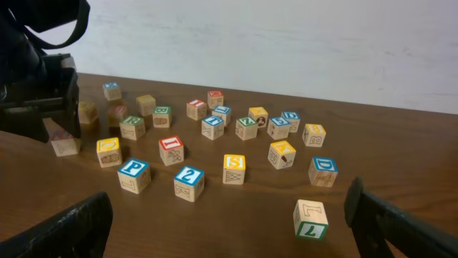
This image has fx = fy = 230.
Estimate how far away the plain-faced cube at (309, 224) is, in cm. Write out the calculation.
True size ≈ 4.2 cm
Edges: (308, 238), (313, 201)
Size in pixels = sqrt((313 - 308)^2 + (238 - 201)^2) = 37 px
Distance from the camera = focal length * true size / size in pixels = 230 * 4.2 / 37 = 26.1 cm
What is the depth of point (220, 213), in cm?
28.9
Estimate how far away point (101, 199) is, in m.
0.09
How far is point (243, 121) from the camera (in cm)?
42.3
